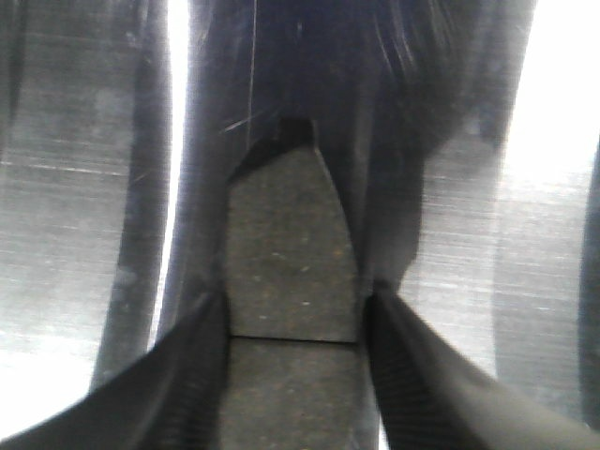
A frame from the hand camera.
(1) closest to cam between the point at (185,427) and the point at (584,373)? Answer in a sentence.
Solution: Between the point at (185,427) and the point at (584,373), the one closer to the camera is the point at (185,427).
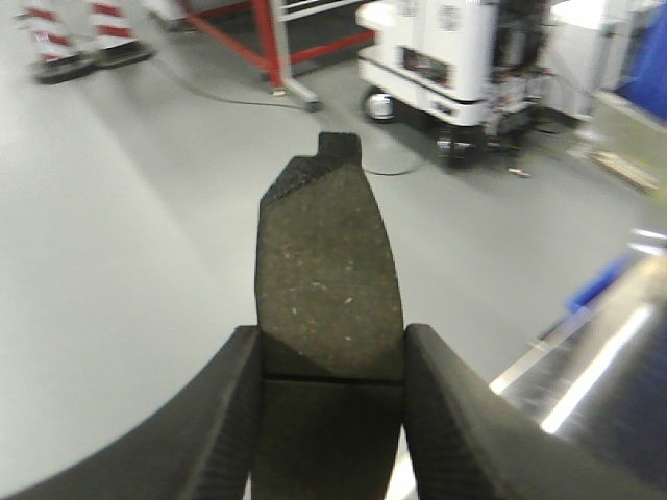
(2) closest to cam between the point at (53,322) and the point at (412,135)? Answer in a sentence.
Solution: Between the point at (53,322) and the point at (412,135), the one closer to the camera is the point at (53,322).
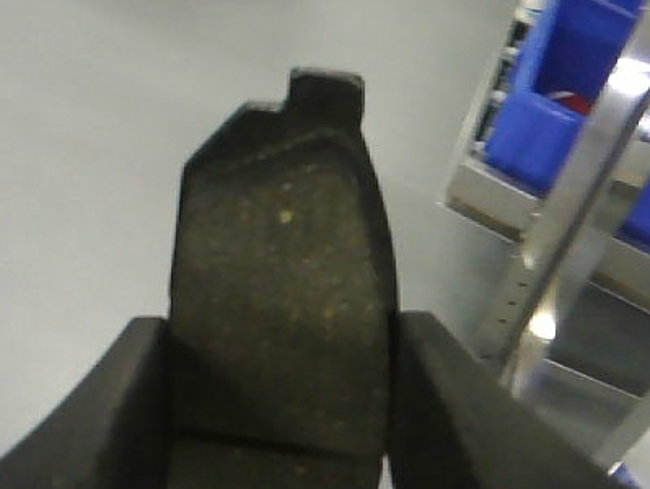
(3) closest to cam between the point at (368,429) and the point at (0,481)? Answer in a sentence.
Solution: Between the point at (368,429) and the point at (0,481), the one closer to the camera is the point at (0,481).
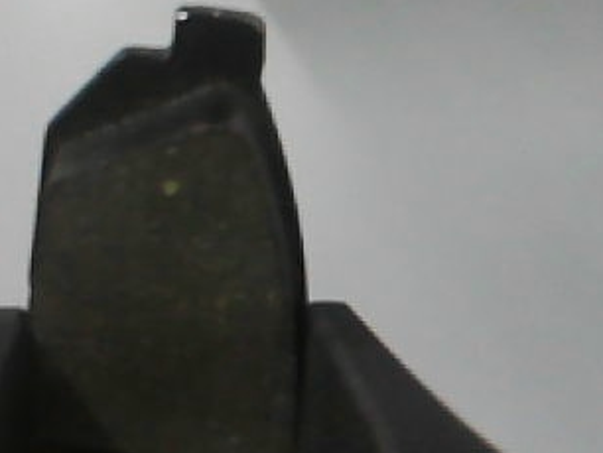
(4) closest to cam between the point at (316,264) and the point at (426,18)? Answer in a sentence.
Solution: Between the point at (316,264) and the point at (426,18), the one closer to the camera is the point at (316,264).
